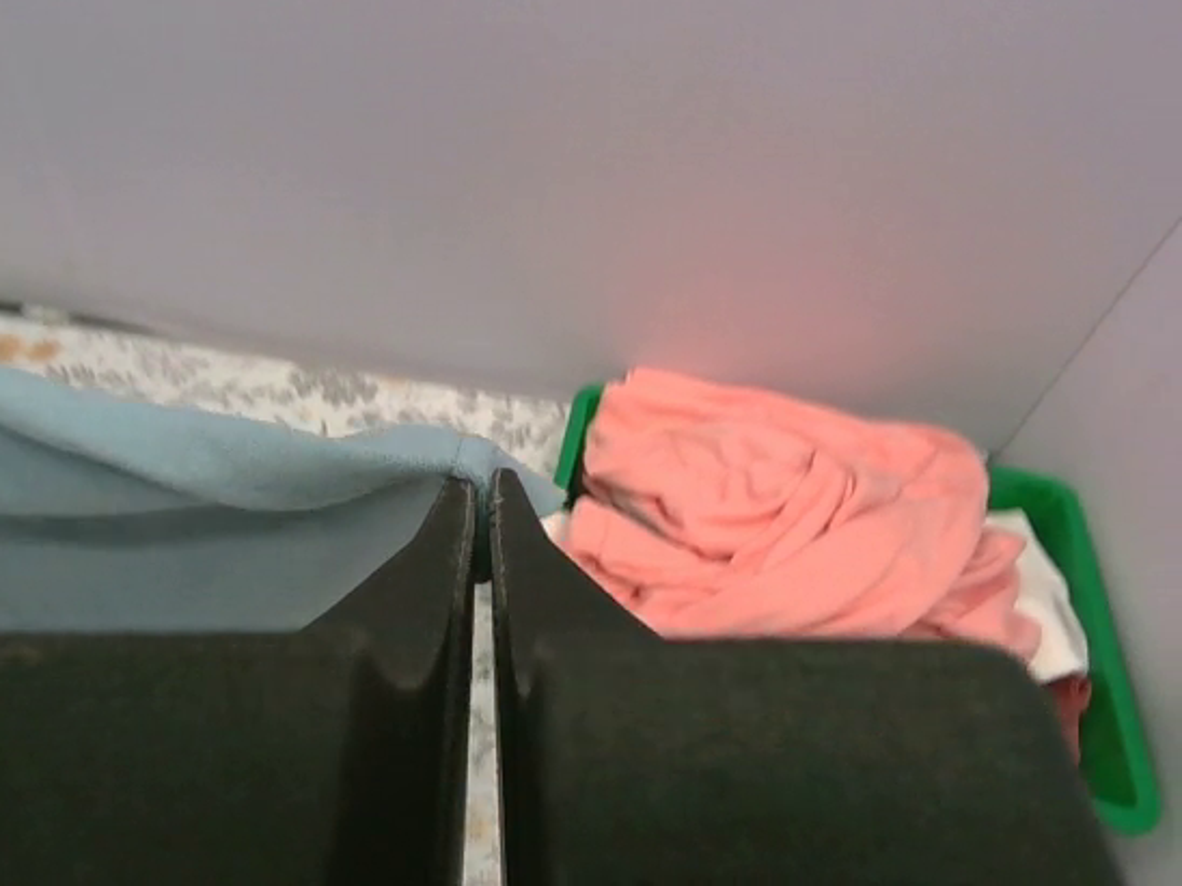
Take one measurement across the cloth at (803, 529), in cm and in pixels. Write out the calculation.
Actual size ~ 27.0 cm
Opposite edges: (586, 489), (1015, 569)
Size in pixels = sqrt((1015 - 586)**2 + (569 - 489)**2) = 436 px
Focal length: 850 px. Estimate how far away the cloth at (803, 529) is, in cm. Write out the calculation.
Distance = focal length * actual size / size in pixels = 850 * 27.0 / 436 = 52.6 cm
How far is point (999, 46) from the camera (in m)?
0.49
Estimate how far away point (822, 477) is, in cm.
53.0
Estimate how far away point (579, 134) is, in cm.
57.8
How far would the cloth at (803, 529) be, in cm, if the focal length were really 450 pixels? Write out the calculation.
Distance = focal length * actual size / size in pixels = 450 * 27.0 / 436 = 27.9 cm
